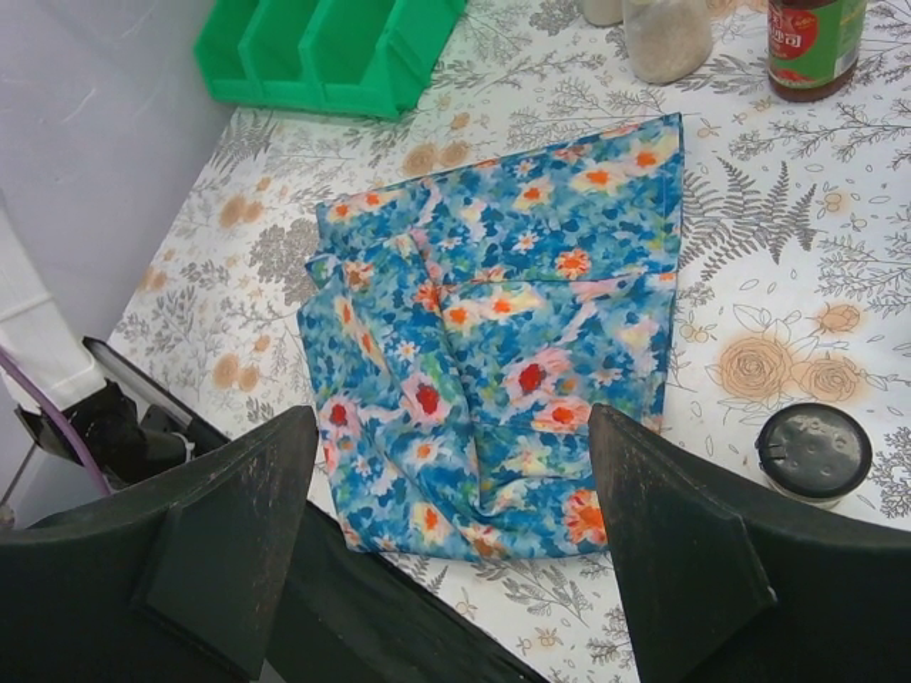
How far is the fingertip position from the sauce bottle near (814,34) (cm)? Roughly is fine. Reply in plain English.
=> The sauce bottle near (814,34) is located 36 cm from the end effector's fingertips.
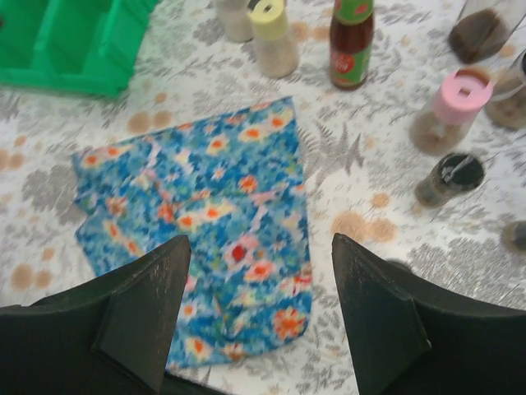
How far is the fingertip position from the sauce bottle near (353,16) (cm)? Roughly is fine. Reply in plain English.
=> The sauce bottle near (353,16) is located 30 cm from the end effector's fingertips.
